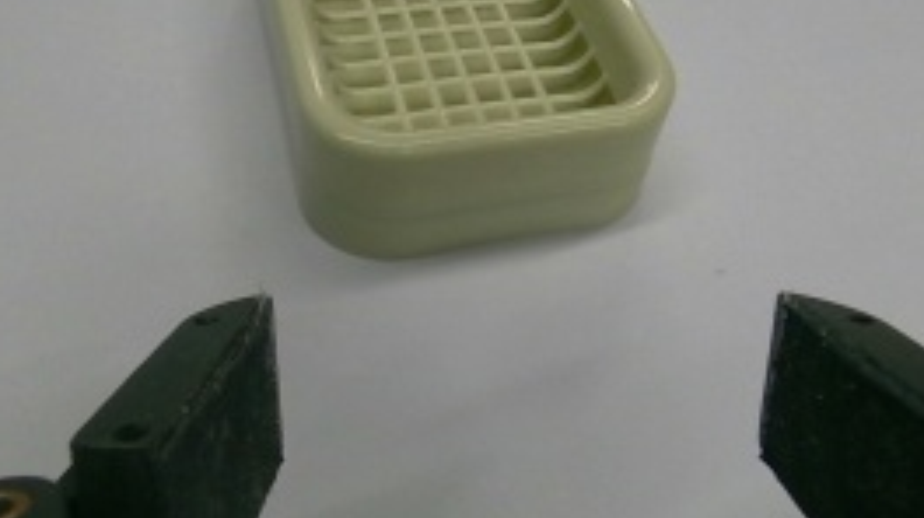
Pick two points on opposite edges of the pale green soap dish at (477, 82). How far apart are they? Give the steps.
Physical size ≈ 8.5 cm
Opposite edges: (282, 76), (642, 24)
Size in the image = √((642 − 282)² + (76 − 24)²) = 364 px
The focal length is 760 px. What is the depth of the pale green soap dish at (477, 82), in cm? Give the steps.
Depth = focal length × physical size ÷ size in the image = 760 × 8.5 ÷ 364 = 17.7 cm
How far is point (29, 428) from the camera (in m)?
0.15
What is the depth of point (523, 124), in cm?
15.5
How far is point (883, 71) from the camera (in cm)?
22.9
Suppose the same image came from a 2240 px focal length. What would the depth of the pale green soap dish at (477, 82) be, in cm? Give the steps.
Depth = focal length × physical size ÷ size in the image = 2240 × 8.5 ÷ 364 = 52.3 cm
